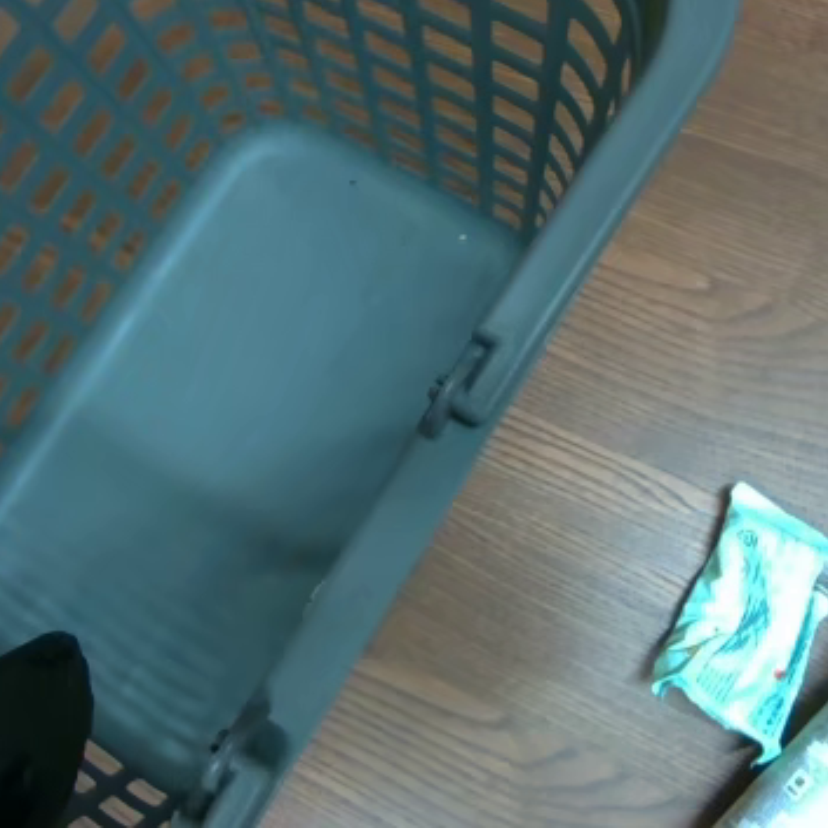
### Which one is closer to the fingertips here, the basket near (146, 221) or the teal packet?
The teal packet

